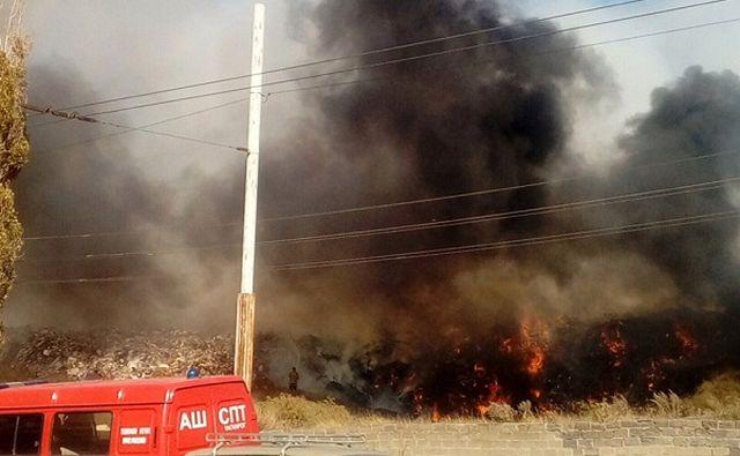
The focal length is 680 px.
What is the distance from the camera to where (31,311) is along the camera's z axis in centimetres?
3512

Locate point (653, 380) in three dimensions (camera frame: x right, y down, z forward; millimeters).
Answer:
(10386, 5584, 24969)

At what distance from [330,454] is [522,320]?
75.7ft

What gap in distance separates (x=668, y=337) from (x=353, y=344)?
12.7 meters

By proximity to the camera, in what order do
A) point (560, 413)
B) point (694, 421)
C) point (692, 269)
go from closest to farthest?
point (694, 421), point (560, 413), point (692, 269)

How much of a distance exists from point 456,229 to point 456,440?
52.5 feet

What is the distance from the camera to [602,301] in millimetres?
27500

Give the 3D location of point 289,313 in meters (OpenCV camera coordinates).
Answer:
(-3.55, 3.78, 30.17)

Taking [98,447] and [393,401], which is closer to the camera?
[98,447]

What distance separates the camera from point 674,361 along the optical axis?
82.9ft

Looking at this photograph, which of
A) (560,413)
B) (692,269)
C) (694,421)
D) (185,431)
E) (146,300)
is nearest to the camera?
(185,431)

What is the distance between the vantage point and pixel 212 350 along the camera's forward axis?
29453mm

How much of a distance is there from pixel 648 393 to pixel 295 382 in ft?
44.1

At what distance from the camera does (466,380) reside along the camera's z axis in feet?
88.3

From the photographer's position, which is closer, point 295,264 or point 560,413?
point 560,413

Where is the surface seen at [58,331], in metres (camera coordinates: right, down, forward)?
(-15.42, 5.15, 33.78)

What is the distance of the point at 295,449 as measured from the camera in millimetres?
5438

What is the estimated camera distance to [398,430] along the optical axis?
47.7ft

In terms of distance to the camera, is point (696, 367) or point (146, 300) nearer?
point (696, 367)

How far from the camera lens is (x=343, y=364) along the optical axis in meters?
29.2

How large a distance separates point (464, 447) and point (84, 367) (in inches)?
844

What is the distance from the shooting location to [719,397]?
21969 millimetres

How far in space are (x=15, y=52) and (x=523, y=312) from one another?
20.3 meters
